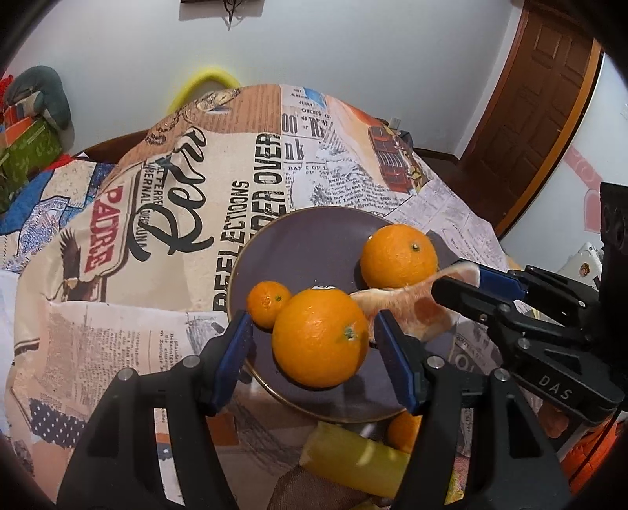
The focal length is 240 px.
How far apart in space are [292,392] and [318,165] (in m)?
0.326

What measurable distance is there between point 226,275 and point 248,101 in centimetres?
38.9

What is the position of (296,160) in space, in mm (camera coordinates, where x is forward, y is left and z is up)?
(366, 28, 147)

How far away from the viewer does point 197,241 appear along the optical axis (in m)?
0.217

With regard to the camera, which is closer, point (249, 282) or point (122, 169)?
point (249, 282)

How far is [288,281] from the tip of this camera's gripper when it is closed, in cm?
6.8

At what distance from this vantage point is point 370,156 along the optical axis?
398 millimetres

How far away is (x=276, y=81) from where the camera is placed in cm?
107.1

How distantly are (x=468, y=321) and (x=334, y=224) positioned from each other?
0.169m

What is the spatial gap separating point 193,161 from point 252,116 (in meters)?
0.155

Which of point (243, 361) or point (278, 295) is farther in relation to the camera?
point (278, 295)

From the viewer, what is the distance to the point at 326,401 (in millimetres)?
138

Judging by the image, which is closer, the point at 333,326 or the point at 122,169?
the point at 333,326

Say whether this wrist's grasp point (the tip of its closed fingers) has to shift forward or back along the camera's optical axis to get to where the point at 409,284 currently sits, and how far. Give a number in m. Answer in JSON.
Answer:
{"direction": "forward", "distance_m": 0.039}

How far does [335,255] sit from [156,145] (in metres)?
0.418

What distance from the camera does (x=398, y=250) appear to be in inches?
6.82

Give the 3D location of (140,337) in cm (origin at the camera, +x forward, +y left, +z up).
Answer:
(13.3, 12.5, -6.1)

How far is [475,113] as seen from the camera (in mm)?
1527

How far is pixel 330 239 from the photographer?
226 mm

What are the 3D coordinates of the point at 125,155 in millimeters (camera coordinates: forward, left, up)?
(387, 429, 220)

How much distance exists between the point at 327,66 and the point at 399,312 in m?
1.426

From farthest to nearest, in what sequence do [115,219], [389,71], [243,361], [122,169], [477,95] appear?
1. [477,95]
2. [389,71]
3. [122,169]
4. [115,219]
5. [243,361]

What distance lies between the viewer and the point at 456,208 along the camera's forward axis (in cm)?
33.9

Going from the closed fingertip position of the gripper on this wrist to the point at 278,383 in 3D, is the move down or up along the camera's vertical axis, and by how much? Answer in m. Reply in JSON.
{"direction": "down", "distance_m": 0.049}

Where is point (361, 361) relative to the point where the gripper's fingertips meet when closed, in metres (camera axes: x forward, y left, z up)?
(0.005, -0.029, -0.031)

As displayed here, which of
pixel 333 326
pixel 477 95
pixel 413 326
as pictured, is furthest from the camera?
pixel 477 95

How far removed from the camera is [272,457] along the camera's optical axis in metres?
0.111
